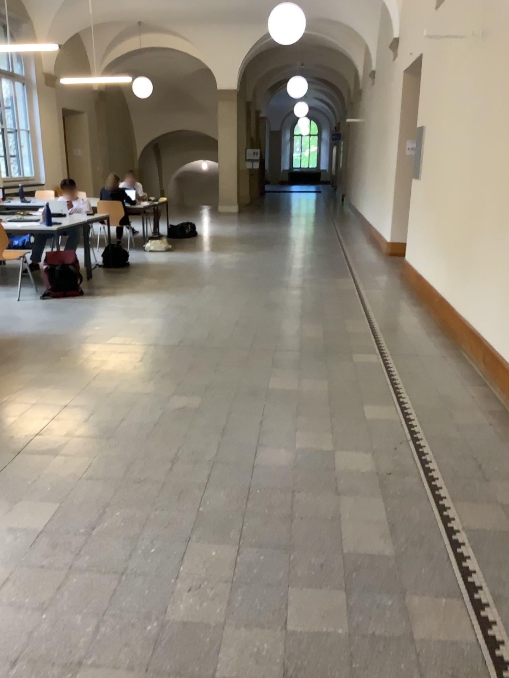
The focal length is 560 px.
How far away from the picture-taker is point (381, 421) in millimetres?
3318

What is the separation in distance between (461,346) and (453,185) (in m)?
1.45

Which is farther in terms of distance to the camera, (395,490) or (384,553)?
(395,490)

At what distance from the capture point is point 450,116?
4879mm

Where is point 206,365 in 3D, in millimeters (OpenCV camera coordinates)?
(-350, 255, 4234)

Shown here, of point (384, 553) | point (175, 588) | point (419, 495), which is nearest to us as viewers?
point (175, 588)

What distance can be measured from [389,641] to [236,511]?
33.8 inches

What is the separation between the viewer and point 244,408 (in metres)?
3.51

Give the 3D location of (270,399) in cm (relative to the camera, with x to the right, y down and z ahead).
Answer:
(11, 44, 363)

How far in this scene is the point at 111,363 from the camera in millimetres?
4250

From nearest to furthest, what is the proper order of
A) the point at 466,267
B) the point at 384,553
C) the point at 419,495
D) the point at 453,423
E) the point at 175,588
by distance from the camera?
the point at 175,588, the point at 384,553, the point at 419,495, the point at 453,423, the point at 466,267

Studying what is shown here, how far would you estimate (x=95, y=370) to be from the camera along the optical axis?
4078 mm

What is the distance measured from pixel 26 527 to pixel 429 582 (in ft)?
5.23

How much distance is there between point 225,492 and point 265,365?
1737 millimetres

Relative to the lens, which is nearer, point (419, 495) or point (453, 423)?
point (419, 495)

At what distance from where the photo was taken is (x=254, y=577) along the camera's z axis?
6.70 ft

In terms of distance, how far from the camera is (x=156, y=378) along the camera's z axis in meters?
3.96

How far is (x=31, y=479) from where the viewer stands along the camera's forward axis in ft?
8.74

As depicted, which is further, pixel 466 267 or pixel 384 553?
pixel 466 267

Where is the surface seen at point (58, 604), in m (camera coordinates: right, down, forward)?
(-0.66, 0.93, 1.92)

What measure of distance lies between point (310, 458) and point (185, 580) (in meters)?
1.05

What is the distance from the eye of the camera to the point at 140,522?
2363mm

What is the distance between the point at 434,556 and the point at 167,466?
1311 millimetres
